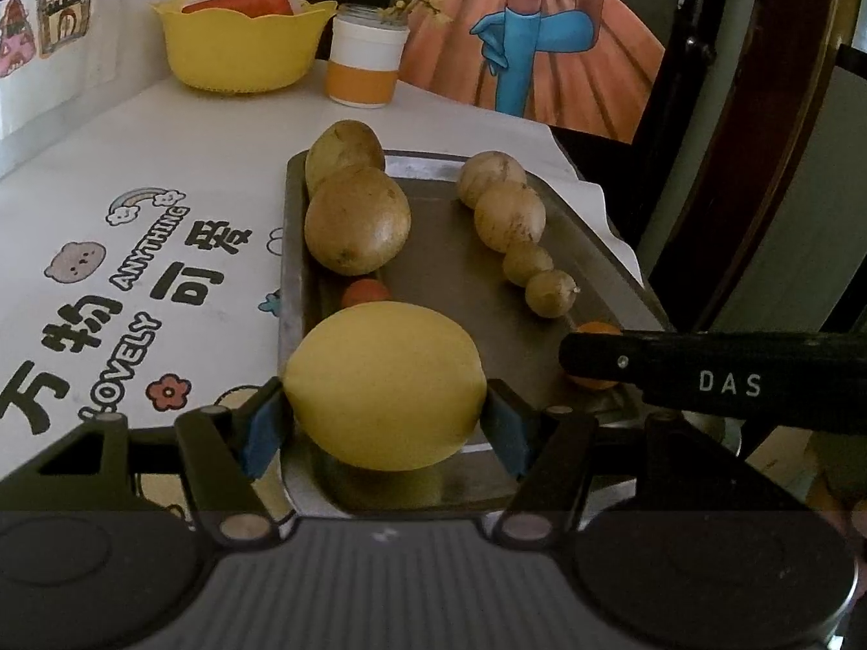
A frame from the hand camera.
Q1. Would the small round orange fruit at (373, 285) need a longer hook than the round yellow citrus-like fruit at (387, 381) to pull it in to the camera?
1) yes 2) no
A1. 1)

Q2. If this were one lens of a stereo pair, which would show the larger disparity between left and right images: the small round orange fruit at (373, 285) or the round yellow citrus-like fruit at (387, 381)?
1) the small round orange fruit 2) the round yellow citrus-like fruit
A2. 2)

